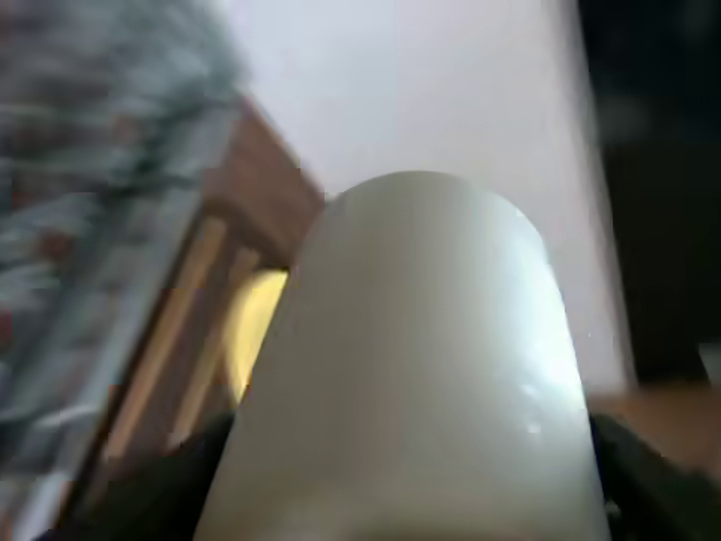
Give me the range from the camera to the surface at (663, 380). Answer in cm. Leave out the unit.
107.1
Depth-wise, the surface at (316, 320) or the surface at (101, 154): which comes first?
surface at (316, 320)
What is the distance between the camera and the cup at (427, 302)? Answer in cm. Leave out the unit.
8.0
Does the surface at (236, 308) lie beyond 100 cm of the camera? (yes/no)
No
The surface at (482, 495) and the surface at (703, 277): which of them is farther from the lens?
surface at (703, 277)
what is distance of the surface at (86, 313) to the camera
Answer in cm. Leave out the unit.
31.1
